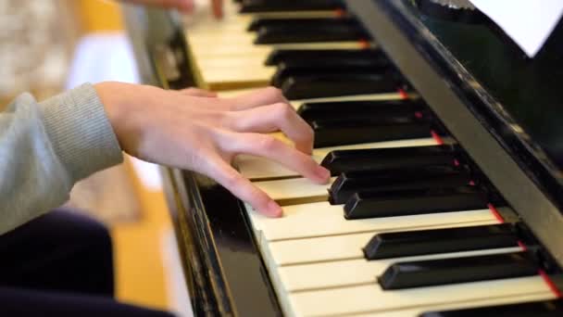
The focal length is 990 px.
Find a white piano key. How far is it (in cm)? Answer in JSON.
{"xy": [339, 225], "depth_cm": 60.0}
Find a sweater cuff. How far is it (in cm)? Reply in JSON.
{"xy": [81, 132], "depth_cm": 62.8}
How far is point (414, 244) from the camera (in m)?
0.582
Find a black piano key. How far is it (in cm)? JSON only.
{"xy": [457, 271], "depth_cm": 56.9}
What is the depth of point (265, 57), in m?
0.788
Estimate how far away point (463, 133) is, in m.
0.661
